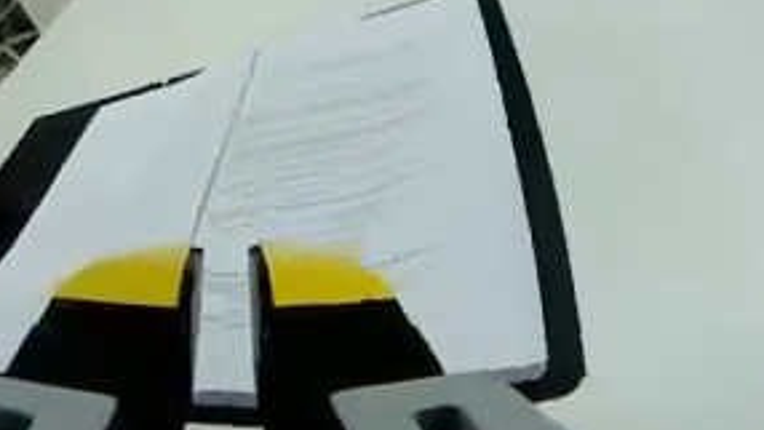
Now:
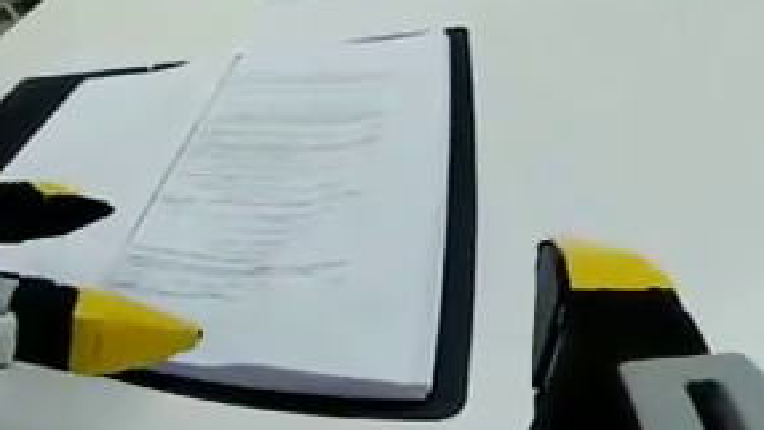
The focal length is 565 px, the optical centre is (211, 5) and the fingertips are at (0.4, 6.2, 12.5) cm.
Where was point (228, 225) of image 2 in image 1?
[290, 232]
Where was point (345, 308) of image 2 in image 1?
[439, 296]
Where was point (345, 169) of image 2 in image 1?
[400, 148]
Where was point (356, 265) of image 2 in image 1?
[439, 248]
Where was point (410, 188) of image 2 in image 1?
[473, 154]
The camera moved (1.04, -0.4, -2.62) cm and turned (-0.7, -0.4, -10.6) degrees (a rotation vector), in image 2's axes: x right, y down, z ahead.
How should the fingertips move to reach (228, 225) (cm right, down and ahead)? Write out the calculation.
In image 1: (290, 232)
Lens distortion: significant, but it mostly cancels in the depth
With the camera's turn undone = (290, 232) rotated by (0.7, 0.4, 10.6) degrees = (251, 235)
Disparity in x = 251 − 228 = 23 px
Pixels from centre = 251 − 211 = 40 px
Depth = (focal length × move right − pixels from centre × move ahead) / disparity = (565 × 1.04 − 40 × (-2.62)) / 23 = (587.6 − (-104.8)) / 23 = 692.4 / 23 = 30.1 cm
Right of the camera ≈ 0.9 cm
Down from the camera ≈ 12.4 cm
Offset = (right, down, depth) − fingertips = (0.9, 12.4, 30.1) − (0.4, 6.2, 12.5) = (0.5, 6.2, 17.6) cm
If I closed now, would that point be between the fingertips? no
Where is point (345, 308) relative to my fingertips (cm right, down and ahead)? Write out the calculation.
In image 1: (439, 296)
Lens distortion: too large to triangulate
Depth by eye ≈ 22.8 cm
Right of the camera ≈ 6.2 cm
Down from the camera ≈ 13.9 cm
Offset = (right, down, depth) − fingertips = (6.2, 13.9, 22.8) − (0.4, 6.2, 12.5) = (5.8, 7.7, 10.3) cm
If I closed now, would that point be between the fingertips? no
